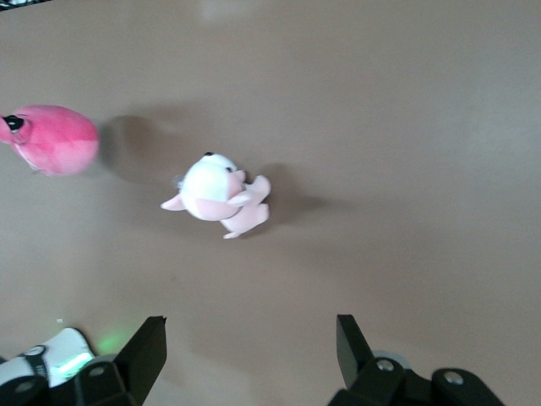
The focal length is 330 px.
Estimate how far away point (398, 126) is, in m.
0.533
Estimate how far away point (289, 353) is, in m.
0.677
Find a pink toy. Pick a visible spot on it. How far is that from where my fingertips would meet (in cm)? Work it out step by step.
Where the fingertips would meet: pixel (251, 323), depth ≈ 16.4 cm
Pink toy: pixel (51, 139), depth ≈ 67.3 cm
Forward = object depth - fingertip depth = 67.3 - 16.4 = 50.9 cm
Right of the fingertips ≈ -44.9 cm
Down from the fingertips ≈ -19.3 cm
Distance = √(forward² + right² + down²) = √(50.9² + (-44.9)² + (-19.3)²) = 70.6 cm
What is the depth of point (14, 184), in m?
1.067
